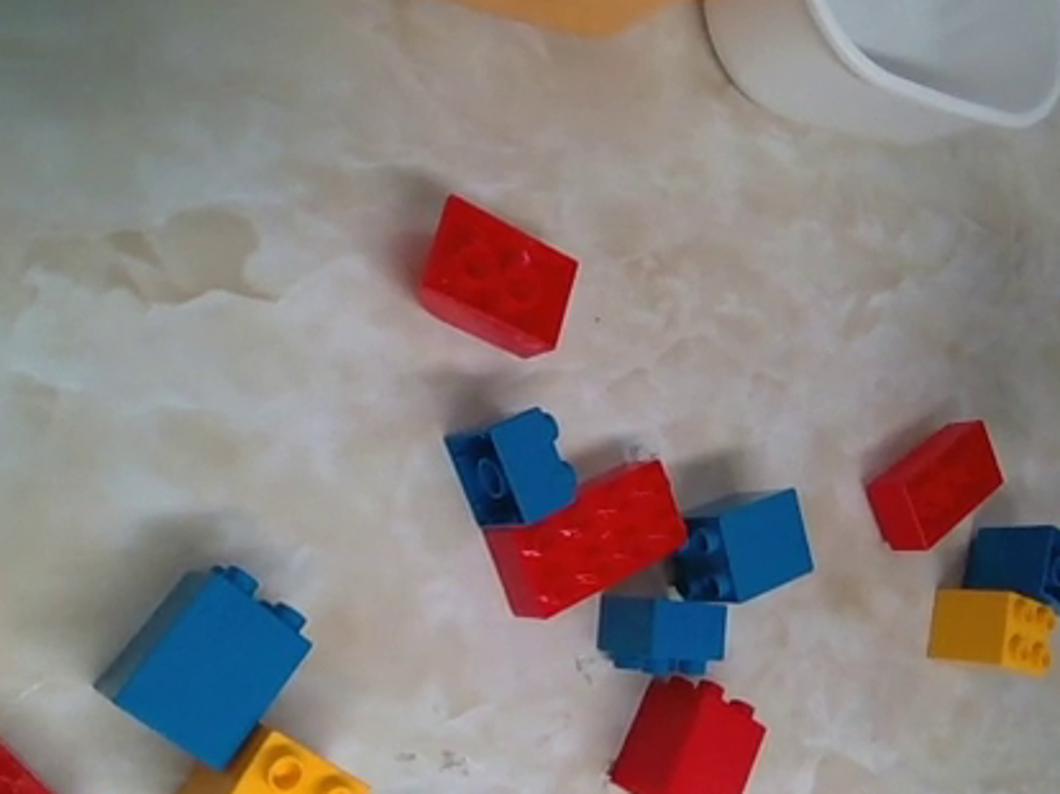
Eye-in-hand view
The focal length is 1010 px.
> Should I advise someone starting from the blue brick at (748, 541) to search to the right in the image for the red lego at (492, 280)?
No.
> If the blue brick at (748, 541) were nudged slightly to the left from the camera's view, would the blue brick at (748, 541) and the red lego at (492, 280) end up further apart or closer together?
Closer together.
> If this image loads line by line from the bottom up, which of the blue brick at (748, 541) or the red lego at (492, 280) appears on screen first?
The blue brick.
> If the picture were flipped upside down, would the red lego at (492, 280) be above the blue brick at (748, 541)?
No.
